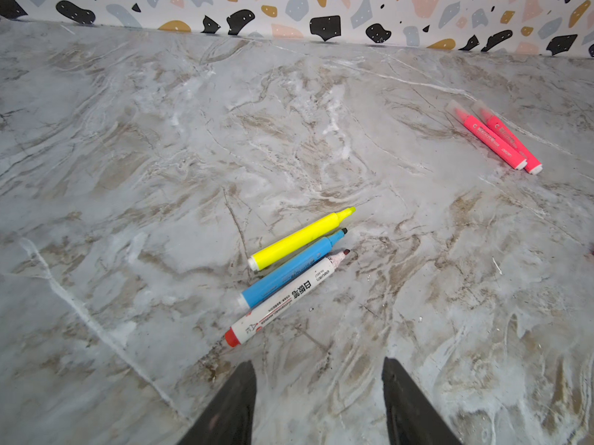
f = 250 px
Distance from the fingertips to the frosted cap located at (455,108): 41 centimeters.
Projected onto the approach axis, the distance from the fingertips to the yellow plastic highlighter comes to 15 centimeters.
Laterally, the light blue plastic marker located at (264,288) lies away from the gripper tips by 5 centimeters left.
The camera sees the light blue plastic marker at a depth of 22 centimeters.
Only counting the approach direction, the pink pen located at (482,110) is forward of the fingertip plane by 35 centimeters.
Measured left/right from the fingertips, the yellow plastic highlighter sits 3 centimeters left.
